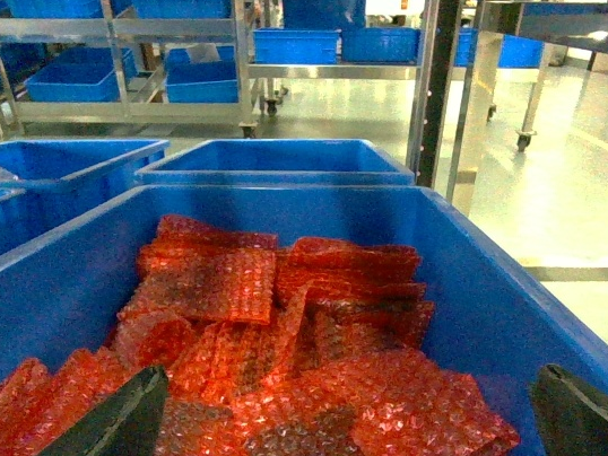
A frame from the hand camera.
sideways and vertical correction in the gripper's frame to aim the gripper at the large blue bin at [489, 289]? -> 112 mm right, 90 mm down.
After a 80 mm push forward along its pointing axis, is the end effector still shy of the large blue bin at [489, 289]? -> Yes.
